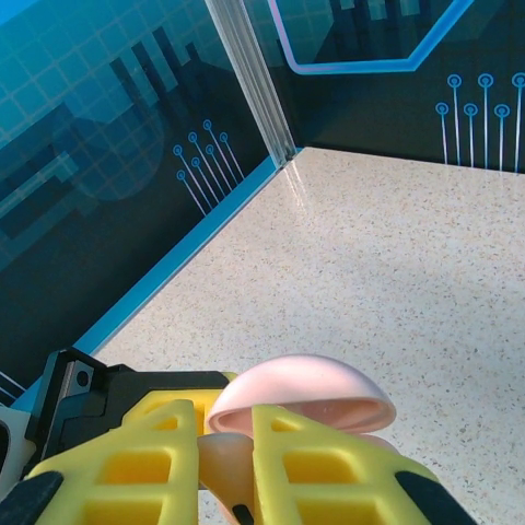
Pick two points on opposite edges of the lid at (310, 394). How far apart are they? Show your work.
Real span ≈ 4.0 cm
Edges: (219, 396), (384, 393)
Span in the image = √((384 − 219)² + (396 − 393)²) = 165 px
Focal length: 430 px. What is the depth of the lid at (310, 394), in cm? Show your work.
Depth = focal length × real span / span in the image = 430 × 4.0 / 165 = 10.4 cm
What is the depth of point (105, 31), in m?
0.60
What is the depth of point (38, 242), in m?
0.63
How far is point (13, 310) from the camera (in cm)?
63.9
